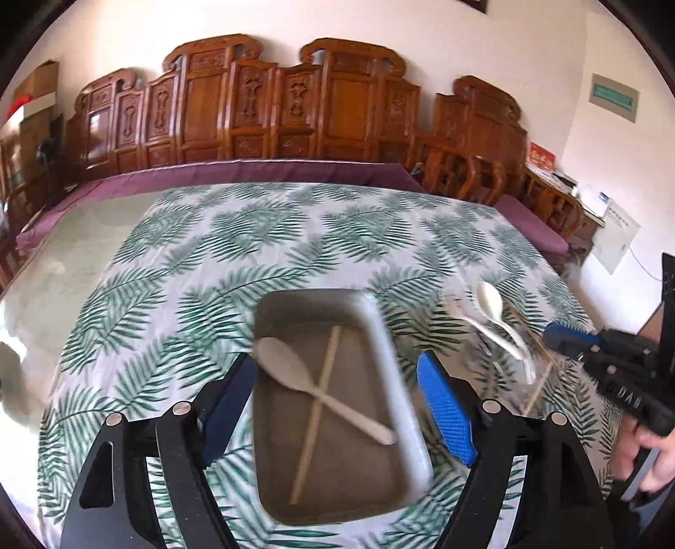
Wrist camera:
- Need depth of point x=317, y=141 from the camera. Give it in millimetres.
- 1066 mm
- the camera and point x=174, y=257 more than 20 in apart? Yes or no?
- no
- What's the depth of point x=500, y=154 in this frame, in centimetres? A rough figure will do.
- 116 cm
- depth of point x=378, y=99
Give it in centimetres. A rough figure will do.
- 98 cm
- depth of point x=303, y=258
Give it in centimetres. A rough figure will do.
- 38 cm
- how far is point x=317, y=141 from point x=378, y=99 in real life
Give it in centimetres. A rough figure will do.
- 37 cm
